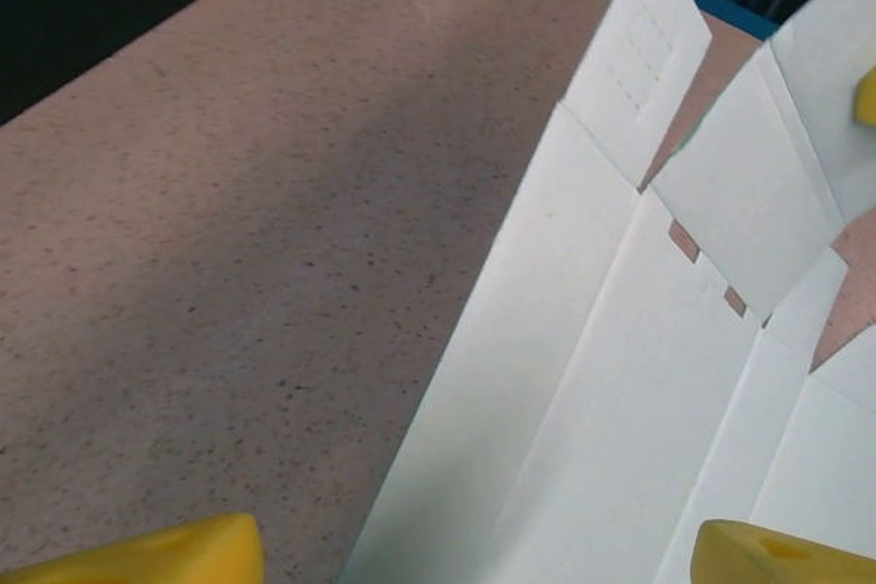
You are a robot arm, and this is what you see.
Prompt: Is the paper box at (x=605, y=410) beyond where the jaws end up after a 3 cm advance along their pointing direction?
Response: yes

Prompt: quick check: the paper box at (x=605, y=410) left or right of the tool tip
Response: right

